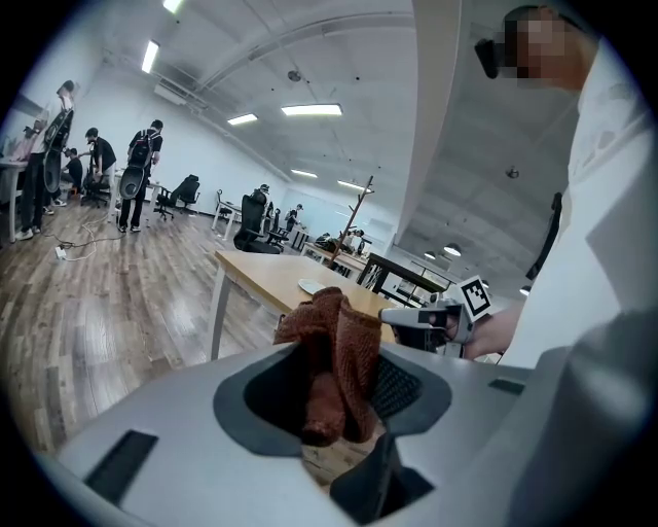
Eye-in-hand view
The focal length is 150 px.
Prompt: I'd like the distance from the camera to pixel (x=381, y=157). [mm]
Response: 3561 millimetres

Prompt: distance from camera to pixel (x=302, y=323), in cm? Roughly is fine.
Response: 11 centimetres

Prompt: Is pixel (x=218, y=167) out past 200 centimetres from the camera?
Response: yep

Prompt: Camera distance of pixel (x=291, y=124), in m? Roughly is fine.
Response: 3.23 metres

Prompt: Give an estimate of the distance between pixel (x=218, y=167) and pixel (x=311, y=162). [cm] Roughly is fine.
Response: 313 centimetres

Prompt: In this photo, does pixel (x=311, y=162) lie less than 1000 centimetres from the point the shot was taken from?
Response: yep

